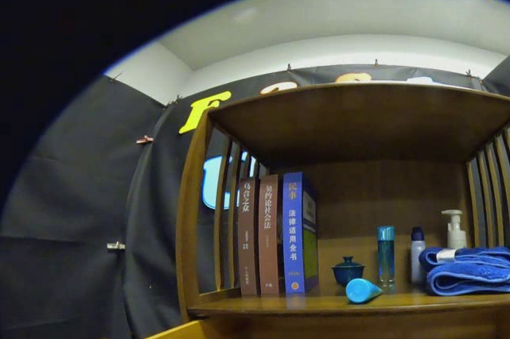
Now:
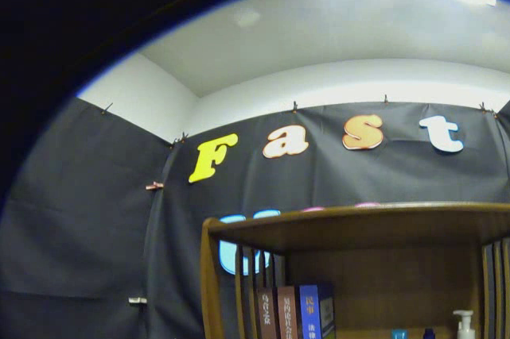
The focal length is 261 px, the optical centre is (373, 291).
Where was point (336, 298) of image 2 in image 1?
[320, 205]
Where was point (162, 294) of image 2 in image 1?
[141, 239]
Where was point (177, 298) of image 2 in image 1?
[155, 242]
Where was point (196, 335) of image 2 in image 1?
[169, 276]
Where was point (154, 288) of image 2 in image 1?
[134, 233]
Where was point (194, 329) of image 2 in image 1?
[168, 271]
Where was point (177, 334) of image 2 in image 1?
[152, 280]
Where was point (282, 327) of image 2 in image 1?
[261, 215]
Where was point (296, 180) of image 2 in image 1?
hidden
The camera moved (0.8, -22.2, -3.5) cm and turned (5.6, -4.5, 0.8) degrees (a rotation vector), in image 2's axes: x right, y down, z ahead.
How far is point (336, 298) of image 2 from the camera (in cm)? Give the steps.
Same point in image 1: (320, 205)
Lens distortion: too large to triangulate
Estimated depth ≈ 74.6 cm
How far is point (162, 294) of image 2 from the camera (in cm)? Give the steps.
Same point in image 1: (141, 239)
Lens distortion: too large to triangulate
Estimated depth ≈ 112.0 cm
